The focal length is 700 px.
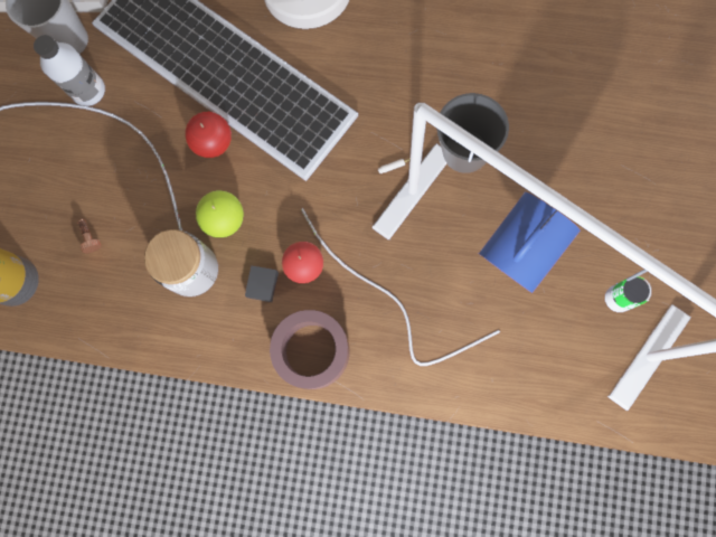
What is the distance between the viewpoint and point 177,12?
1.110m

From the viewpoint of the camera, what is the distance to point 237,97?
3.528 feet

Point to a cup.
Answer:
(476,122)

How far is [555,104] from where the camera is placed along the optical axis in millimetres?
1067

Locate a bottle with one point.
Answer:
(69, 71)

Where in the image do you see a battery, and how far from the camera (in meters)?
(628,294), 0.782 meters

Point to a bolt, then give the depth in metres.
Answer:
(88,242), 1.032 metres

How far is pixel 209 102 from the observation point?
1.079m

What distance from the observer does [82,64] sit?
3.368 feet

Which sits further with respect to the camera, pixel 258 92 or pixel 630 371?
pixel 258 92

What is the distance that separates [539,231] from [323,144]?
379mm

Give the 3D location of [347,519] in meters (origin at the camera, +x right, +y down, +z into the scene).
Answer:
(-0.028, 0.653, 1.821)

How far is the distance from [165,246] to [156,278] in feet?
0.144

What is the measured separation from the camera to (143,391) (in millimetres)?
1908

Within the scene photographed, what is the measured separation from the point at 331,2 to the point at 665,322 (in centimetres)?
68.4

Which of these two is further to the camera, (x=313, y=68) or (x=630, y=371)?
(x=313, y=68)

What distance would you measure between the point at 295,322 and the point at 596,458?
1.178m

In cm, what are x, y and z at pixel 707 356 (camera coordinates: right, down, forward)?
(49.3, 12.4, 98.7)

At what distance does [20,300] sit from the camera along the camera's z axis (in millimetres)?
1033

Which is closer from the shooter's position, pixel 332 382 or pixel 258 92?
pixel 332 382

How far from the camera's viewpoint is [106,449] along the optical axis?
1884mm
